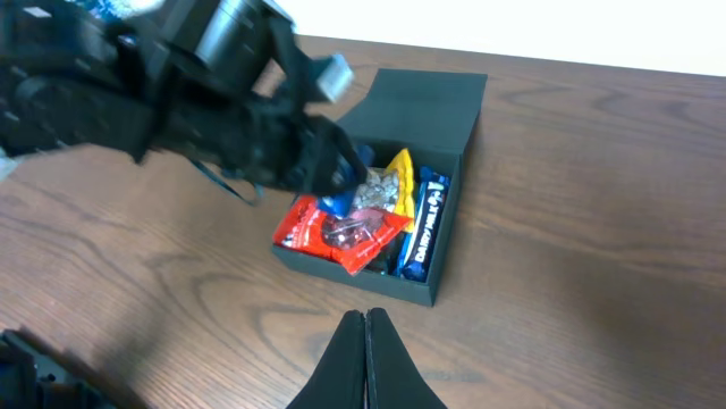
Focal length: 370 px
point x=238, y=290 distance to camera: 51.9 cm
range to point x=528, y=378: 39.0 cm
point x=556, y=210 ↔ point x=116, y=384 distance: 62.6 cm
